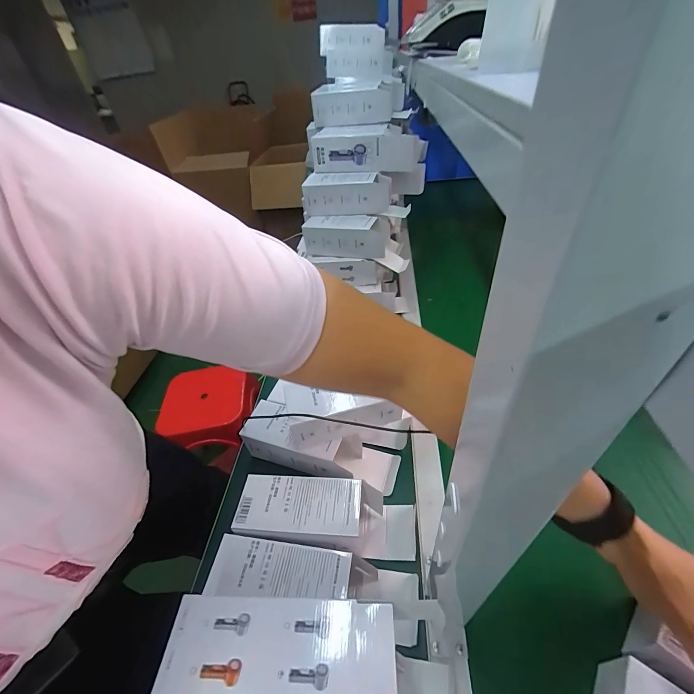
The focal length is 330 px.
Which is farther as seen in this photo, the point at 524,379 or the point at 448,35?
the point at 448,35

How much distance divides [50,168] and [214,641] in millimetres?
355

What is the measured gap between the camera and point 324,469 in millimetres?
499

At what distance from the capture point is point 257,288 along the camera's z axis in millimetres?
197

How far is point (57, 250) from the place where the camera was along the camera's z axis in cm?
14.2

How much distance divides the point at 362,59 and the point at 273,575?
1.254 meters

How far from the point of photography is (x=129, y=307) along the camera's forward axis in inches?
6.47

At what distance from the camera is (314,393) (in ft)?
1.548

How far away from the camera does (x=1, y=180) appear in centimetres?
12.9

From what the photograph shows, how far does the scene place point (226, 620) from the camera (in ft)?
0.952

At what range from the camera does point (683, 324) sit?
0.082 metres

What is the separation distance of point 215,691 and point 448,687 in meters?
0.235

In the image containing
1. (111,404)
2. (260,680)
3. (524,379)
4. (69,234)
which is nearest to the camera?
(524,379)

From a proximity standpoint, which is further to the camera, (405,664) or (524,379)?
(405,664)

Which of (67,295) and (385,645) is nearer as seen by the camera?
(67,295)

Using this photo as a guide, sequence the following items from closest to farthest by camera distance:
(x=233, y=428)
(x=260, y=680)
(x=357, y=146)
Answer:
(x=260, y=680)
(x=357, y=146)
(x=233, y=428)

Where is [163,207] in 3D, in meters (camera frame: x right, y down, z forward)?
(-0.095, -0.072, 0.171)

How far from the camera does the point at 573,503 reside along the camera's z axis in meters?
0.278

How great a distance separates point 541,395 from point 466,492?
0.417ft

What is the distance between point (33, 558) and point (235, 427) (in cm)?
91.2

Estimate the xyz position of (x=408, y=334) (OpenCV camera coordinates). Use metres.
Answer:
(0.049, -0.010, 0.262)

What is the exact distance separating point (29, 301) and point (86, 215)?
1.77 inches

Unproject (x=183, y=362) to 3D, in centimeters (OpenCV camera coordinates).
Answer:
(-58.4, 5.4, 117.7)
